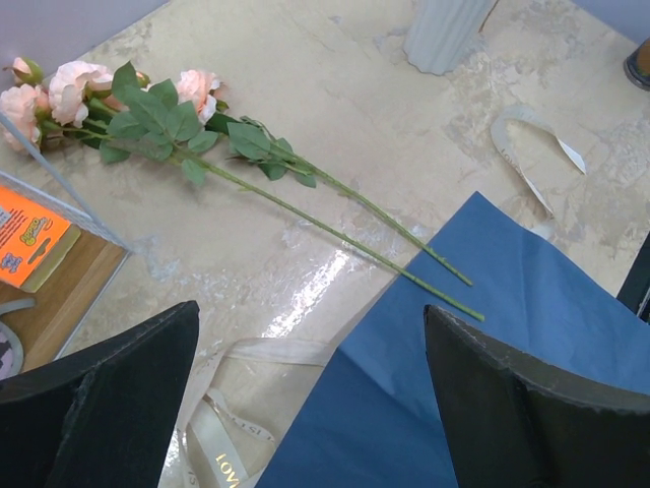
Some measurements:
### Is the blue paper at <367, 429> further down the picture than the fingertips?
Yes.

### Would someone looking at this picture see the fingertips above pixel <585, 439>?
Yes.

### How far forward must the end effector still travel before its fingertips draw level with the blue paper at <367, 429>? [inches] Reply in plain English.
Only counting the approach direction, the blue paper at <367, 429> is forward of the fingertip plane by 0.5 inches.

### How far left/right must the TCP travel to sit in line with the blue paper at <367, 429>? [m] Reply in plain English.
The side offset from the fingertips to the blue paper at <367, 429> works out to 0.035 metres to the right.

